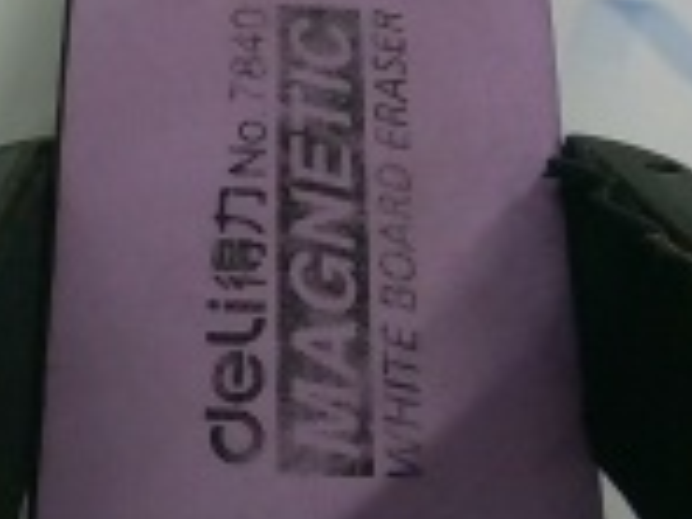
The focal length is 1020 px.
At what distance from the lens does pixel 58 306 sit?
8.3cm

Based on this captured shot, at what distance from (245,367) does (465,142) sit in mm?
29

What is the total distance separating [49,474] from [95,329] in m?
0.012

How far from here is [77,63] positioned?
9.0 centimetres

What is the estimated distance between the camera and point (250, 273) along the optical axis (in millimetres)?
87

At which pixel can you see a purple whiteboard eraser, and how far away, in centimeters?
(306, 236), 8.9 centimeters

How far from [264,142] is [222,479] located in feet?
0.096

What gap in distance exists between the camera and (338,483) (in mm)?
83

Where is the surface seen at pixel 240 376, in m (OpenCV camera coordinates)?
(-0.009, 0.010, 0.084)

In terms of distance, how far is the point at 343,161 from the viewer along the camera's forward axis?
91mm

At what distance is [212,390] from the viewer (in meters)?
0.084

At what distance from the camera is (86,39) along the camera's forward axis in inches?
3.56

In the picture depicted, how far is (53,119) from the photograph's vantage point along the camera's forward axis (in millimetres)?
128

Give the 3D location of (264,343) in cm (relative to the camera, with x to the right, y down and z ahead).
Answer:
(-0.7, 0.7, 8.5)
